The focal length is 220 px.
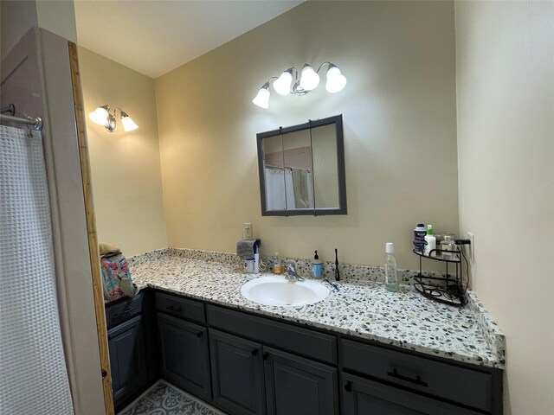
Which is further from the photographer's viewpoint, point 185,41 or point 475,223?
point 185,41

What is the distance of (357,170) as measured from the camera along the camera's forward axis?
1404 millimetres

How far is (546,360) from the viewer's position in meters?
0.51

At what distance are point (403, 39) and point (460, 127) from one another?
1.92 ft

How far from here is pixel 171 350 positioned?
1572 mm

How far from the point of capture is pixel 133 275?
180 cm

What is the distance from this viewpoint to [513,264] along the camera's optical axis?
0.65 m

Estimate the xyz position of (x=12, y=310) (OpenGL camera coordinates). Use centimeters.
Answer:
(-83, -32, -70)

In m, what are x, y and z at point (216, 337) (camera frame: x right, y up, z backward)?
(-0.36, -0.77, -1.33)

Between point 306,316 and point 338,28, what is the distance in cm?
169

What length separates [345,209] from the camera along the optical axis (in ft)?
4.68

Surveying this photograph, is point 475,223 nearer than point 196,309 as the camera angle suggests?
Yes

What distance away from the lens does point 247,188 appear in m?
1.81

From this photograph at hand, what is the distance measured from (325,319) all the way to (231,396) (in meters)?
0.82

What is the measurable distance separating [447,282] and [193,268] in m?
1.77

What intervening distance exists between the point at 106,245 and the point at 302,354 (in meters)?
1.36

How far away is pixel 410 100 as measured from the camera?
1242mm

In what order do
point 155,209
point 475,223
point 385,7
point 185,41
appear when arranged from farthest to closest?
point 155,209 > point 185,41 > point 385,7 > point 475,223

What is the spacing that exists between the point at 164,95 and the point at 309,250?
2.05 meters

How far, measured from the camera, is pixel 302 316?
1.05 metres

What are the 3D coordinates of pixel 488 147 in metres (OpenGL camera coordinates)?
(0.76, 0.22, -0.81)

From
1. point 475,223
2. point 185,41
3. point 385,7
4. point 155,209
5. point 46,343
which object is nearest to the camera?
point 46,343

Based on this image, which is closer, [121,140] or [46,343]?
[46,343]
